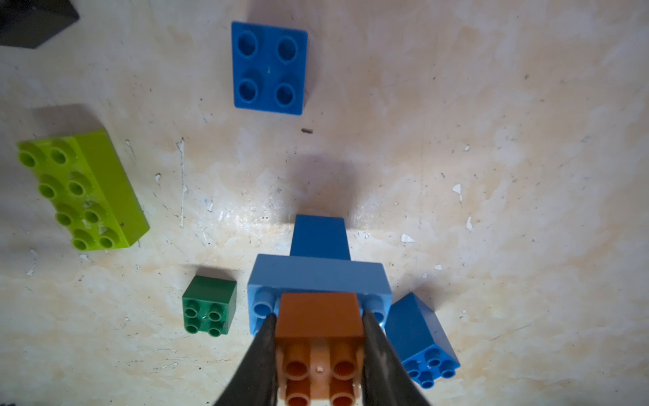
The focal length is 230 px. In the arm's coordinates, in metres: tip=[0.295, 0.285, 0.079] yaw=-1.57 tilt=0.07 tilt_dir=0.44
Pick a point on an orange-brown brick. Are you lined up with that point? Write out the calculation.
Orange-brown brick: at (317, 369)
Spot straight below the gripper: (318, 325)
Offset right in the image: about 0.001 m
Offset up in the image: about 0.000 m
Image right, in the arm's axes = (cos(yaw), sin(yaw)) = (cos(-1.57), sin(-1.57)) = (0.001, -1.000)
Image up, in the arm's axes = (-sin(yaw), cos(yaw)) = (1.000, 0.001)
Move = offset right * image right + offset up * image up = 0.001 * (0.001, -1.000) + 0.000 * (1.000, 0.001) = (0.000, -0.001) m
Goal = tip + move = (0.295, 0.285) + (0.000, -0.001) = (0.295, 0.284) m
Distance to move = sqrt(0.000^2 + (-0.001)^2) = 0.001 m
Lined up (within 0.02 m)? 0.001 < 0.02, so yes
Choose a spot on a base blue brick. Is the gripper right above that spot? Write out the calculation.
Base blue brick: at (319, 235)
Spot straight below the gripper: (318, 325)
Offset right in the image: about 0.000 m
Offset up in the image: about 0.010 m
Image right, in the arm's axes = (cos(yaw), sin(yaw)) = (cos(-1.57), sin(-1.57)) = (0.001, -1.000)
Image up, in the arm's axes = (-sin(yaw), cos(yaw)) = (1.000, 0.001)
Move = offset right * image right + offset up * image up = 0.000 * (0.001, -1.000) + 0.010 * (1.000, 0.001) = (0.010, 0.000) m
Goal = tip + move = (0.295, 0.285) + (0.010, 0.000) = (0.305, 0.285) m
Distance to move = sqrt(0.010^2 + 0.000^2) = 0.010 m
Lined up (within 0.02 m)? 0.010 < 0.02, so yes
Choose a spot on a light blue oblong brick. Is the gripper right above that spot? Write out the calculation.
Light blue oblong brick: at (317, 273)
Spot straight below the gripper: (318, 325)
Offset right in the image: about -0.001 m
Offset up in the image: about 0.011 m
Image right, in the arm's axes = (cos(yaw), sin(yaw)) = (cos(-1.57), sin(-1.57)) = (0.001, -1.000)
Image up, in the arm's axes = (-sin(yaw), cos(yaw)) = (1.000, 0.001)
Move = offset right * image right + offset up * image up = -0.001 * (0.001, -1.000) + 0.011 * (1.000, 0.001) = (0.011, 0.001) m
Goal = tip + move = (0.295, 0.285) + (0.011, 0.001) = (0.306, 0.286) m
Distance to move = sqrt(0.011^2 + 0.001^2) = 0.011 m
Lined up (within 0.02 m)? 0.011 < 0.02, so yes
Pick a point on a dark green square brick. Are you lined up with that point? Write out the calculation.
Dark green square brick: at (209, 304)
Spot straight below the gripper: (318, 325)
Offset right in the image: about -0.077 m
Offset up in the image: about -0.044 m, ignoring height (the point only appears above the landing spot because of the viewpoint)
Image right, in the arm's axes = (cos(yaw), sin(yaw)) = (cos(-1.57), sin(-1.57)) = (0.001, -1.000)
Image up, in the arm's axes = (-sin(yaw), cos(yaw)) = (1.000, 0.001)
Move = offset right * image right + offset up * image up = -0.077 * (0.001, -1.000) + (-0.044) * (1.000, 0.001) = (-0.044, 0.077) m
Goal = tip + move = (0.295, 0.285) + (-0.044, 0.077) = (0.251, 0.362) m
Distance to move = sqrt((-0.044)^2 + 0.077^2) = 0.089 m
Lined up (within 0.02 m)? 0.089 >= 0.02, so no
